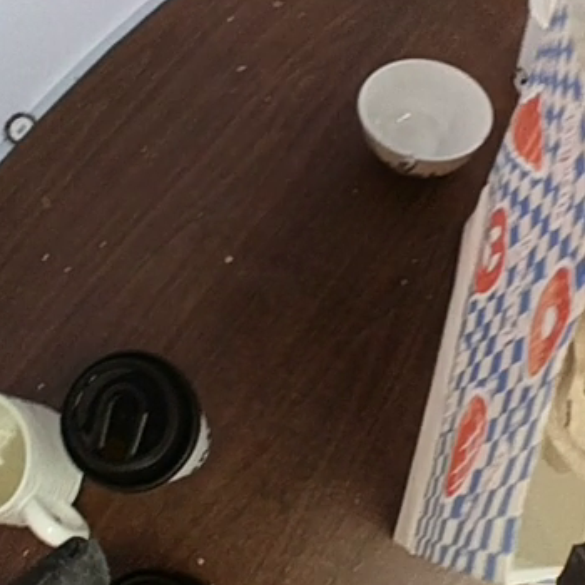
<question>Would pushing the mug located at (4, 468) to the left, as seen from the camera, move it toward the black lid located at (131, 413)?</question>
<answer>no</answer>
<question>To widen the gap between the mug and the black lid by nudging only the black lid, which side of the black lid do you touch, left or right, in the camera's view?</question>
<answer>left</answer>
